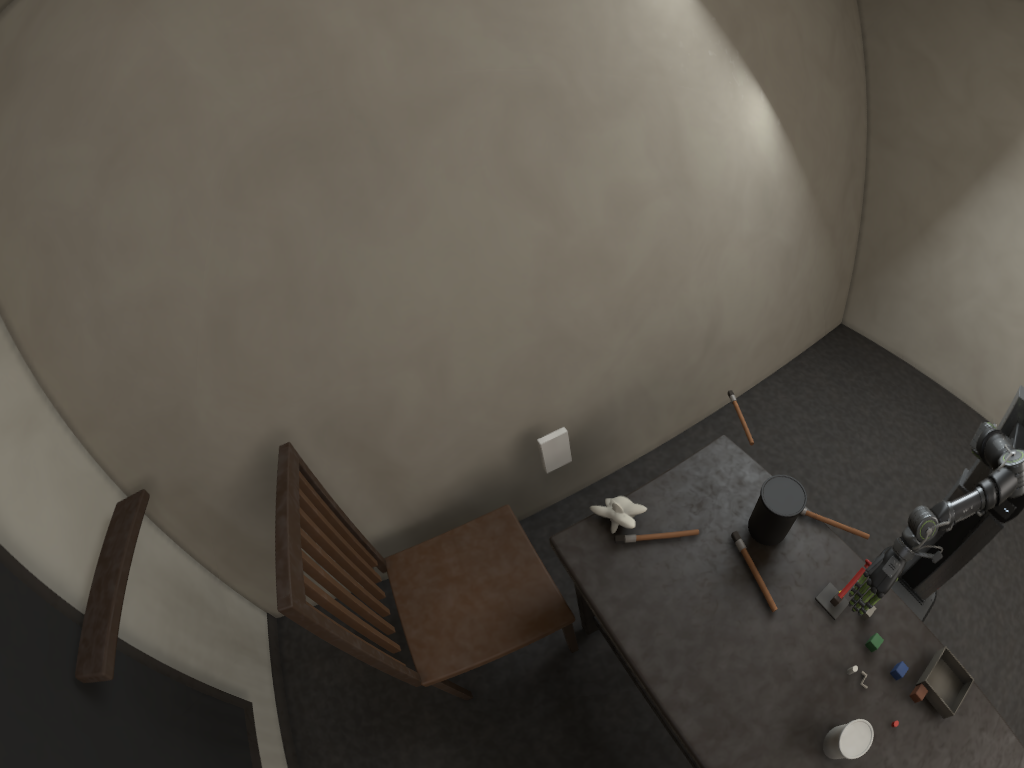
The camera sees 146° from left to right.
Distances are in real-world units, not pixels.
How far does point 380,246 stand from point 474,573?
45.05 inches

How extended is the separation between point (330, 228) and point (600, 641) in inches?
72.38

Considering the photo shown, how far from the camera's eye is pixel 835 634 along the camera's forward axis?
626 millimetres

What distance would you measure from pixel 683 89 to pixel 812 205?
1.337 metres

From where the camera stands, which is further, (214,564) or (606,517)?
(214,564)

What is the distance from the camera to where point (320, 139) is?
0.856 meters

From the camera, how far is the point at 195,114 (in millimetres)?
652

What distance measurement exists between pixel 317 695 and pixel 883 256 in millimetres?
4657

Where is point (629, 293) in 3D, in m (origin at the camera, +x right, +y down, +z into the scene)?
(0.479, -0.369, 1.560)

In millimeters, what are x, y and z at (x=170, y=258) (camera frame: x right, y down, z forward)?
(-976, -359, 812)

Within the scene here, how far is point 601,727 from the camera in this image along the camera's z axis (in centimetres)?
113.9

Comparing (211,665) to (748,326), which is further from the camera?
(748,326)

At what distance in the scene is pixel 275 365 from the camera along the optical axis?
3.682 ft

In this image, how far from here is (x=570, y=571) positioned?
3.263ft

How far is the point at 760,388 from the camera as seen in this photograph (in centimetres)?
239.4

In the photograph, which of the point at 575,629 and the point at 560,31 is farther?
the point at 575,629

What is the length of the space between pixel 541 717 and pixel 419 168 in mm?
2007

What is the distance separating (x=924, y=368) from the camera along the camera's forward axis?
1.999 meters

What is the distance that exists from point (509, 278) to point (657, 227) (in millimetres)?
662

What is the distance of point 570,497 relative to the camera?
209.4 centimetres

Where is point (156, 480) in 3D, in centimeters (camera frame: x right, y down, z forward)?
(-136.7, 37.1, 108.2)

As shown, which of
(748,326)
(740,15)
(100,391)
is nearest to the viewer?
(100,391)

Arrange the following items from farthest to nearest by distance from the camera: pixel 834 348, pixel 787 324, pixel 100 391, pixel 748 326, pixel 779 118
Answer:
pixel 834 348 > pixel 787 324 > pixel 748 326 > pixel 779 118 > pixel 100 391
